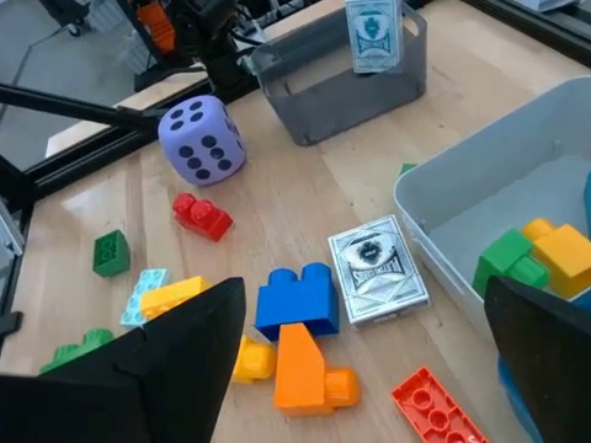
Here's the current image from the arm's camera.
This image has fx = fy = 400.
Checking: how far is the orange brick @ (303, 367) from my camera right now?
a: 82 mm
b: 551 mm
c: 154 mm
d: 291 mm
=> d
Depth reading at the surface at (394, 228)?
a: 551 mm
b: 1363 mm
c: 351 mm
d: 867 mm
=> c
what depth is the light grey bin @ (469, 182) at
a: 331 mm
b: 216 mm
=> a
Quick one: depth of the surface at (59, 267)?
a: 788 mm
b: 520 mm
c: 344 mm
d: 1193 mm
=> b
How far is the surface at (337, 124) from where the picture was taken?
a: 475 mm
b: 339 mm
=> a
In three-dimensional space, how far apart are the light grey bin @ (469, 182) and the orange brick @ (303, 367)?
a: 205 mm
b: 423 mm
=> a
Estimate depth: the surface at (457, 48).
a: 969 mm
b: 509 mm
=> b
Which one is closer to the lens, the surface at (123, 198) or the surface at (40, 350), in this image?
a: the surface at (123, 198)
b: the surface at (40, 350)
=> b
